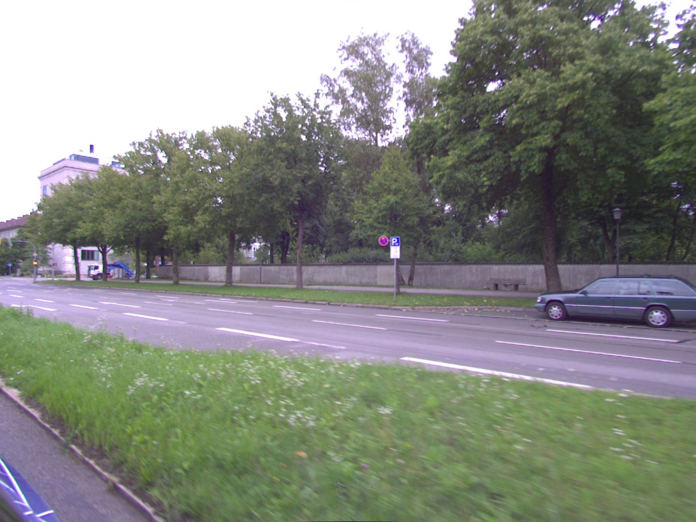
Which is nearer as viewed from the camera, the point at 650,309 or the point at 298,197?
the point at 650,309

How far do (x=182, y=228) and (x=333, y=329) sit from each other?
27.7 m

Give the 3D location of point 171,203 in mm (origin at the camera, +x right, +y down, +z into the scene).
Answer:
(-13167, -4169, 32604)

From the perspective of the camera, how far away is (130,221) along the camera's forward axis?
35.9 metres

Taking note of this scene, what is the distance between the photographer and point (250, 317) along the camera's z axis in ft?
47.5

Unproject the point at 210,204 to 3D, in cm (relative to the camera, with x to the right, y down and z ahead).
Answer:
(-926, -367, 2931)

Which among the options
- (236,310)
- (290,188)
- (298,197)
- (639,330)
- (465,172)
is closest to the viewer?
(639,330)

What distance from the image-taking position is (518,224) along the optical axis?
3572cm

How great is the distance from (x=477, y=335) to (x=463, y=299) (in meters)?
10.2

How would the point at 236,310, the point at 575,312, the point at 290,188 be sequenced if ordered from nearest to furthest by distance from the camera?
the point at 575,312
the point at 236,310
the point at 290,188

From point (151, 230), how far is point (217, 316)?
79.3ft

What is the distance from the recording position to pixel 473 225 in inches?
1690

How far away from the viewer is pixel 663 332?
11801 millimetres

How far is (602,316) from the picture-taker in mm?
13382

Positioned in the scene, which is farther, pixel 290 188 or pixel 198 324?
pixel 290 188

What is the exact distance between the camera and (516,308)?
17.1 meters

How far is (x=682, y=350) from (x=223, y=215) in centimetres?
2582

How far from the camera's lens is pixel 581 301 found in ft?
45.1

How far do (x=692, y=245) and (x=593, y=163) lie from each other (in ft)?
51.5

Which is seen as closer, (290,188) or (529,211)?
(290,188)

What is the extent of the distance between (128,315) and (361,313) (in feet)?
26.9

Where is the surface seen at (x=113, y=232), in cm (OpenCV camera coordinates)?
(-1920, -223, 3584)

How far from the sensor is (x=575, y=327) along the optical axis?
12482 mm
